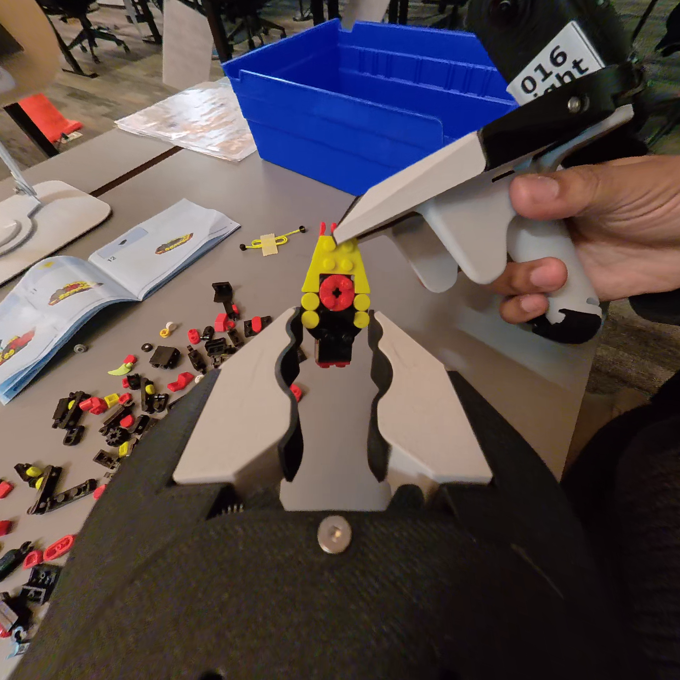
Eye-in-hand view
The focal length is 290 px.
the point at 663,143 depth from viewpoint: 173cm
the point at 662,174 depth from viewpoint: 12cm
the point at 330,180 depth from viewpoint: 35cm
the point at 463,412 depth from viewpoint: 8cm
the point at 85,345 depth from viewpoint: 25cm
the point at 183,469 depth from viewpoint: 6cm
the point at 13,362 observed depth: 24cm
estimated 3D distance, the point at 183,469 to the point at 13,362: 29cm
